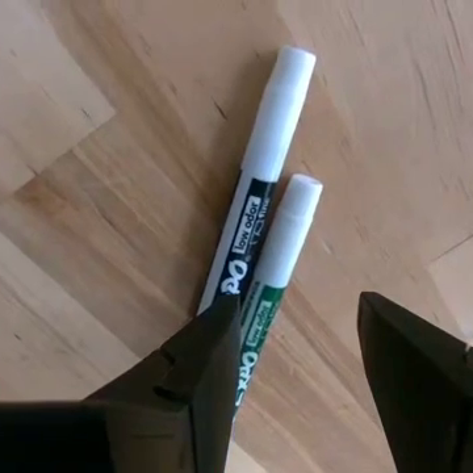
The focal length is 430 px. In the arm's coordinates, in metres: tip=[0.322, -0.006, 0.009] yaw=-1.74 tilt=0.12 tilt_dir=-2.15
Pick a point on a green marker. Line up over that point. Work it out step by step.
Green marker: at (276, 264)
Going straight down, the gripper lands at: (294, 283)
Offset right in the image: about -0.006 m
Offset up in the image: about 0.007 m
Image right, in the arm's axes = (cos(yaw), sin(yaw)) = (cos(-1.74), sin(-1.74)) = (-0.168, -0.986)
Image up, in the arm's axes = (-sin(yaw), cos(yaw)) = (0.986, -0.168)
Move = offset right * image right + offset up * image up = -0.006 * (-0.168, -0.986) + 0.007 * (0.986, -0.168) = (0.008, 0.005) m
Goal = tip + move = (0.322, -0.006) + (0.008, 0.005) = (0.330, -0.001) m
Distance to move = sqrt(0.008^2 + 0.005^2) = 0.009 m
Lined up to begin with (within 0.02 m)? 0.009 < 0.02, so yes
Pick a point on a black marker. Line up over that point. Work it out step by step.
Black marker: at (259, 185)
Going straight down, the gripper lands at: (294, 283)
Offset right in the image: about -0.010 m
Offset up in the image: about 0.030 m
Image right, in the arm's axes = (cos(yaw), sin(yaw)) = (cos(-1.74), sin(-1.74)) = (-0.168, -0.986)
Image up, in the arm's axes = (-sin(yaw), cos(yaw)) = (0.986, -0.168)
Move = offset right * image right + offset up * image up = -0.010 * (-0.168, -0.986) + 0.030 * (0.986, -0.168) = (0.031, 0.005) m
Goal = tip + move = (0.322, -0.006) + (0.031, 0.005) = (0.353, -0.001) m
Distance to move = sqrt(0.031^2 + 0.005^2) = 0.031 m
Lined up to begin with (within 0.02 m)? 0.031 >= 0.02, so no
